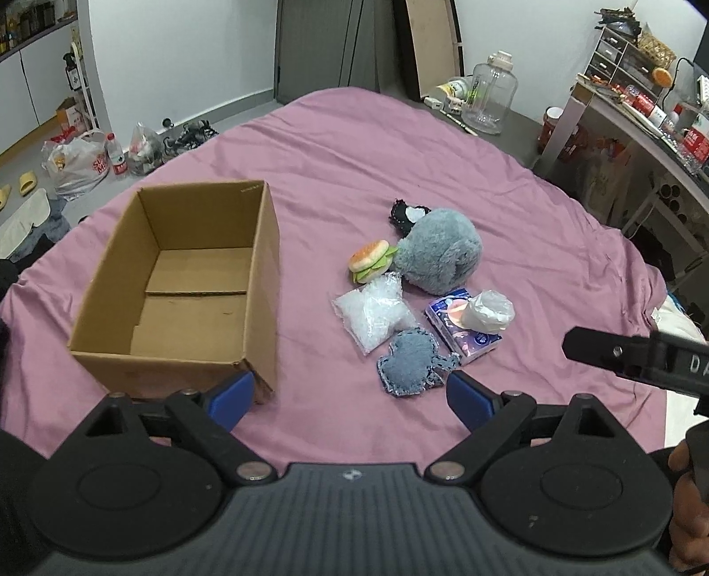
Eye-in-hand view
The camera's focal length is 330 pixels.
Prompt: Give a pixel on a bed, and its distance along the optical axis in millimetres. If it isn't there, say "skip".
Response: (336, 147), 509 millimetres

Prompt: Locate any box with one point. If it isn't there, say "skip".
Response: (185, 284)

